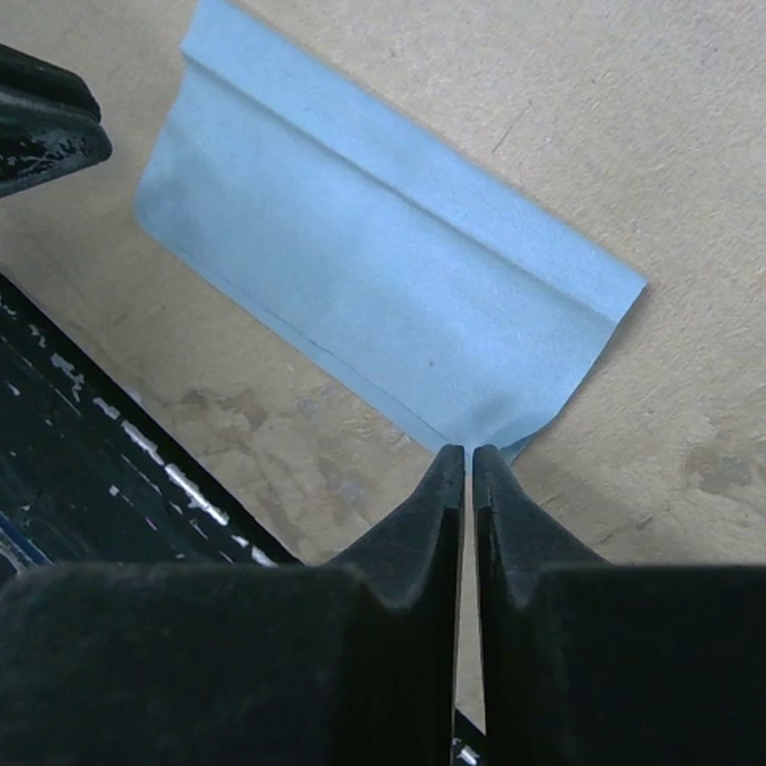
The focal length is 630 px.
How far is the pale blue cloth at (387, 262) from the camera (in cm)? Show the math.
Physical span: about 13.7 cm
Edges: (169, 116), (574, 388)
Apparent span = sqrt((574 - 169)^2 + (388 - 116)^2) = 488 px
Distance from the camera = focal length * physical span / apparent span = 630 * 13.7 / 488 = 17.7 cm
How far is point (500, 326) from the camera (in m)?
0.162
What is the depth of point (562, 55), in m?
0.150
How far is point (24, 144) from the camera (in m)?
0.137
